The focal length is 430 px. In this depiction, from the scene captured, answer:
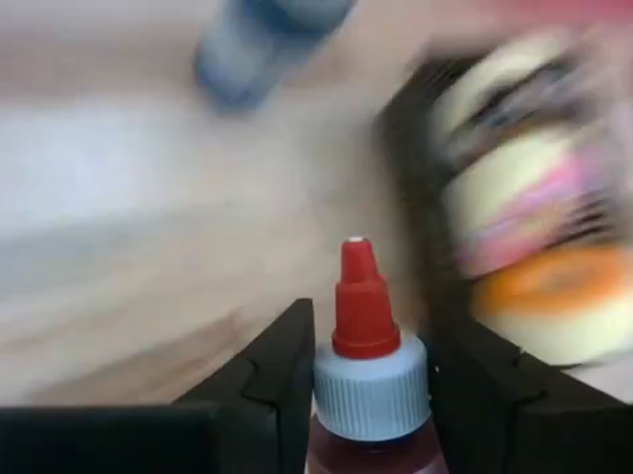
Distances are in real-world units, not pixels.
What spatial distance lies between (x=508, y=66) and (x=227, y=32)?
4.37 inches

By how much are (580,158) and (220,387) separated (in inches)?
6.98

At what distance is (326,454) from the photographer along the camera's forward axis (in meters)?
0.096

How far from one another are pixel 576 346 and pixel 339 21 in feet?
0.508

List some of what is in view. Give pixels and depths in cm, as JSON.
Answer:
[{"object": "small dark-red bottle", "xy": [365, 382], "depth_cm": 8.7}]

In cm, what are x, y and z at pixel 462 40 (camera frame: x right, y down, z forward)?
(8.6, -11.6, 24.9)

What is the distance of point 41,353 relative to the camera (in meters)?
0.152

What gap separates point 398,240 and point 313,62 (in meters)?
0.098

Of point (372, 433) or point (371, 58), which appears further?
point (371, 58)

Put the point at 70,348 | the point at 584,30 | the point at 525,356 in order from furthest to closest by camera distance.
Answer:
1. the point at 584,30
2. the point at 70,348
3. the point at 525,356

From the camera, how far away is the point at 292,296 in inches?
7.63

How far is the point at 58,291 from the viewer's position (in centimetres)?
15.5

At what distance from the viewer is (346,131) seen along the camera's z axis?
211 mm

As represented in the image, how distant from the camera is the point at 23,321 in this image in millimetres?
150

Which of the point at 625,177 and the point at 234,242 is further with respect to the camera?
the point at 625,177

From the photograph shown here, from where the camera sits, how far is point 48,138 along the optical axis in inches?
6.15

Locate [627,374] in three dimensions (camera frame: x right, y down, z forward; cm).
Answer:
(23.2, 10.3, 30.7)

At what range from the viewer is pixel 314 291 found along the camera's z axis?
19.9 centimetres
